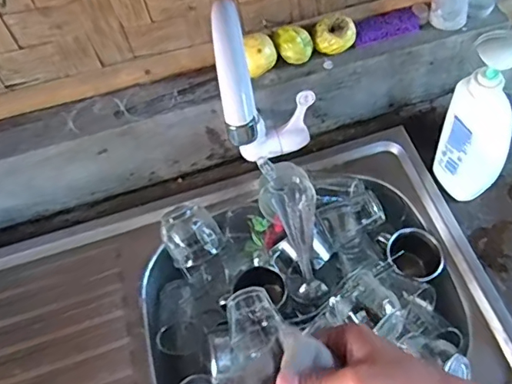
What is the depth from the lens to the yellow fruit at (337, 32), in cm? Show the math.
Opposite edges: (312, 34), (356, 34)
Actual span across the line of sight ≈ 5.9 cm
Span in pixels = 356 - 312 = 44 px
Focal length ≈ 510 px
Depth = focal length · actual span / span in pixels = 510 · 5.9 / 44 = 68.4 cm
